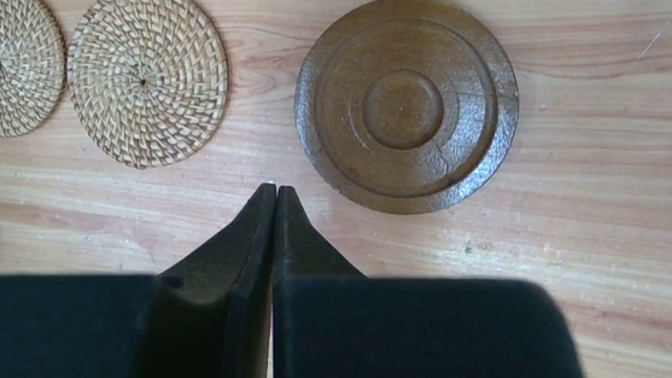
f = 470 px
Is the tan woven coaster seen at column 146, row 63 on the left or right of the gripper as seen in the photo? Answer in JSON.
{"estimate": "left"}
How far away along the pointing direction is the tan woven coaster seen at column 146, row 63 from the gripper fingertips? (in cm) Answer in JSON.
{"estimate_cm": 12.8}
